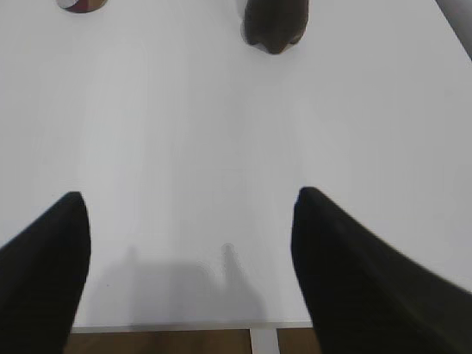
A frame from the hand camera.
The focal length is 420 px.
To aim the TCP right at the bottle at (276,15), is that up or down in the image?
up
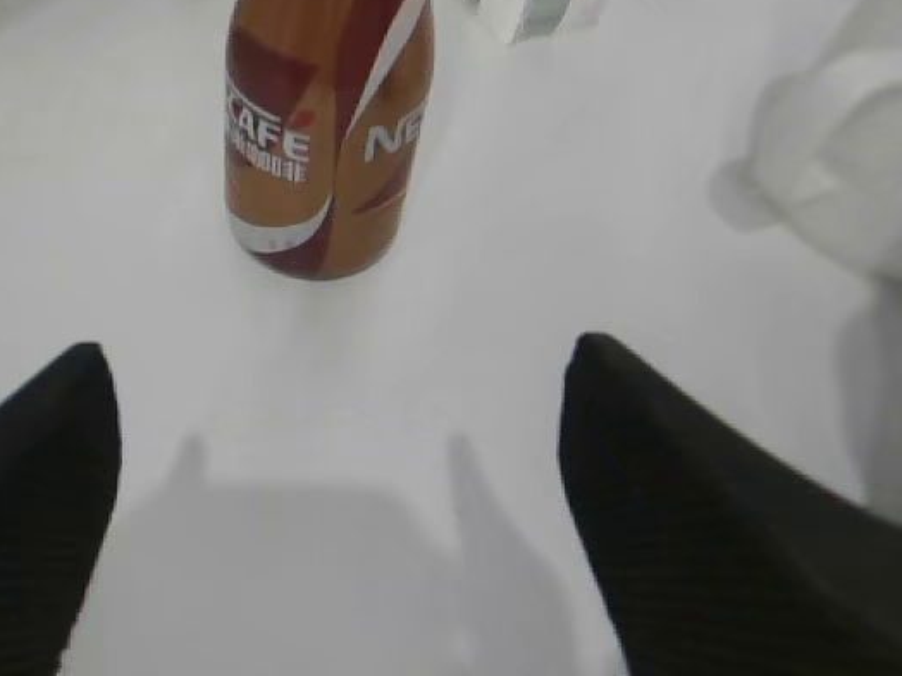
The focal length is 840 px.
To aim the TCP right at the bottle at (329,61), is that up or down in the image?
up
